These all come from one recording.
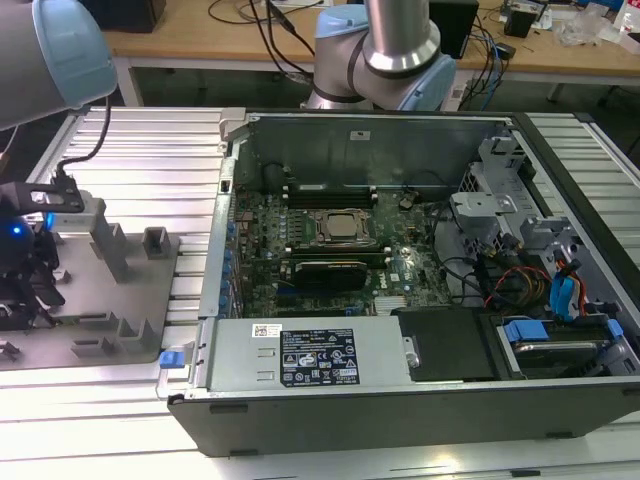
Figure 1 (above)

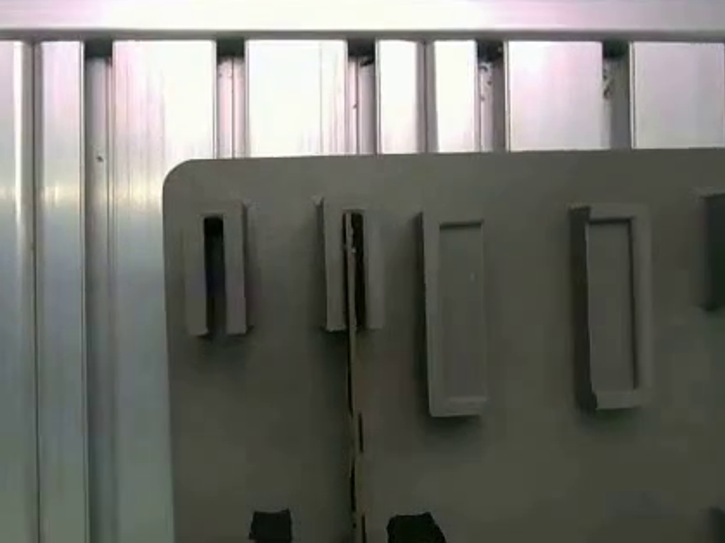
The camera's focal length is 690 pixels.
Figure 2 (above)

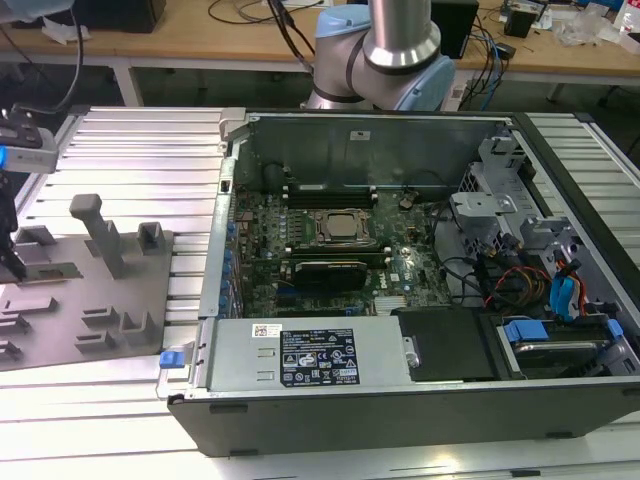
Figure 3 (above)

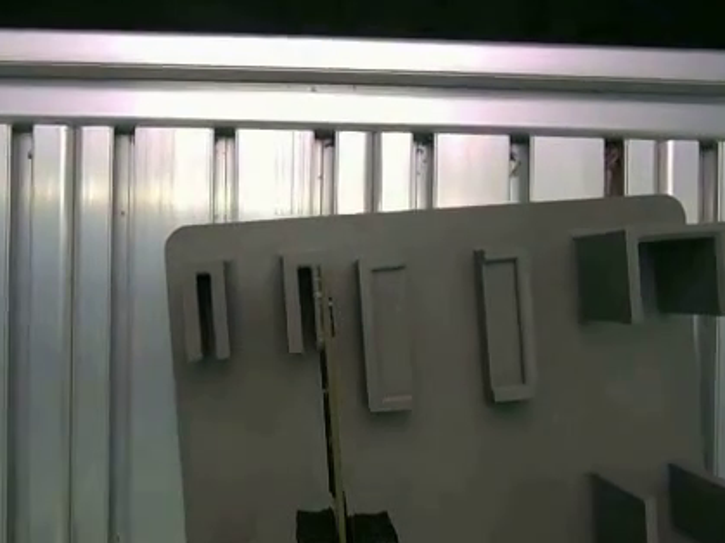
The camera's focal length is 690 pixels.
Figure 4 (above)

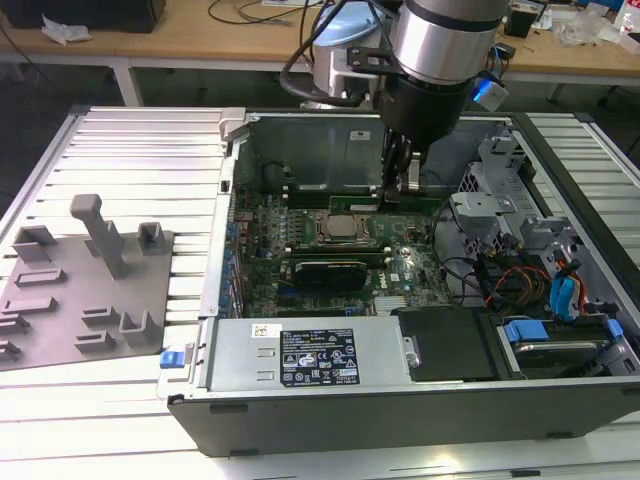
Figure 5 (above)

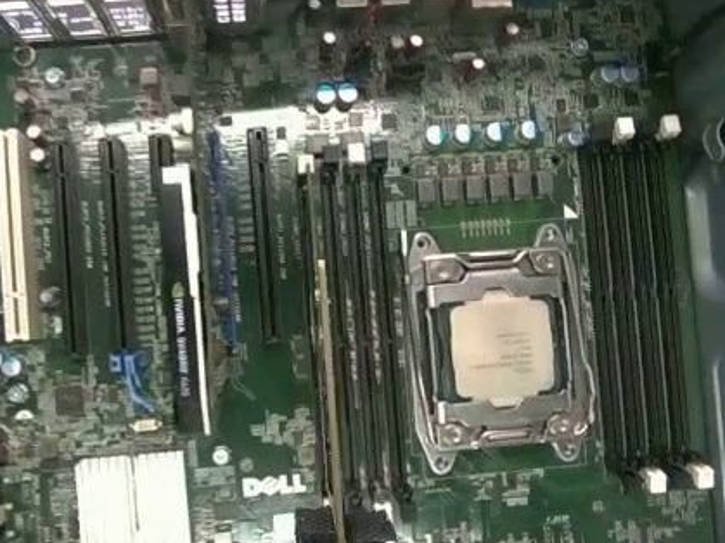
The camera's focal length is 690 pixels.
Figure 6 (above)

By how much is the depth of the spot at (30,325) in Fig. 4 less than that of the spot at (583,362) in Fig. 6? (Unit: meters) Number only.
0.042
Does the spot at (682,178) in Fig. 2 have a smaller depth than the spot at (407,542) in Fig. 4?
yep
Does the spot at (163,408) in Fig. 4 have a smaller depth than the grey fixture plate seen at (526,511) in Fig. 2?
nope
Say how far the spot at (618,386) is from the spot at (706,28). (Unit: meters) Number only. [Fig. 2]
0.117
